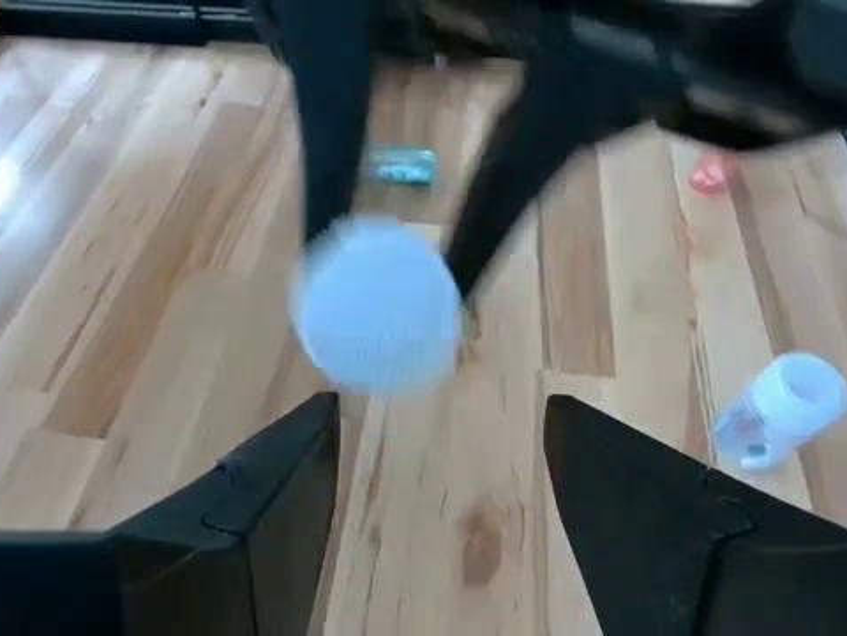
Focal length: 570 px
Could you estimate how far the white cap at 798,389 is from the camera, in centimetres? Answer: About 24.7 centimetres from the camera.
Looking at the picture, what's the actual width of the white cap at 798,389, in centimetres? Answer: It's about 3.8 centimetres across.
